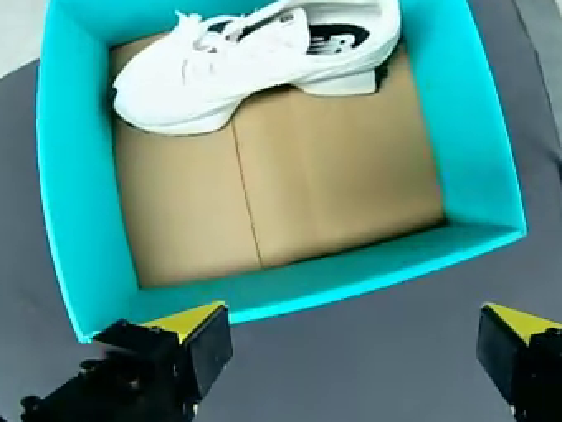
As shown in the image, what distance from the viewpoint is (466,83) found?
0.258 m

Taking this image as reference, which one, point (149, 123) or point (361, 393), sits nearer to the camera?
point (149, 123)

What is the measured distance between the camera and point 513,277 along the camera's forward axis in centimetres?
36.9

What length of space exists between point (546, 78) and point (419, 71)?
0.736 ft

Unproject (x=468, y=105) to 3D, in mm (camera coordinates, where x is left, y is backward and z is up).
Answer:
(-165, -266, 94)

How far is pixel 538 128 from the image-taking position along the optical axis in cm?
36.3

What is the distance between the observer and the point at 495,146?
0.242 metres

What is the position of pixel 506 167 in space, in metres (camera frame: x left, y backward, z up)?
(-0.178, -0.233, 0.032)

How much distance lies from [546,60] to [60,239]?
61.8 cm

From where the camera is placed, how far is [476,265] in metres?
0.368

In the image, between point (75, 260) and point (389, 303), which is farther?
point (389, 303)

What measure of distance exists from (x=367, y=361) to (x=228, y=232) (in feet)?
0.705

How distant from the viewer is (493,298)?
0.369m

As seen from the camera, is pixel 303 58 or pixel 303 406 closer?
pixel 303 58

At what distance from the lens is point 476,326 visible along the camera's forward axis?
37.0 centimetres

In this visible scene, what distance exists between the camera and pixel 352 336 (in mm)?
371

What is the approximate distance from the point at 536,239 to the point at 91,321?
0.508 meters
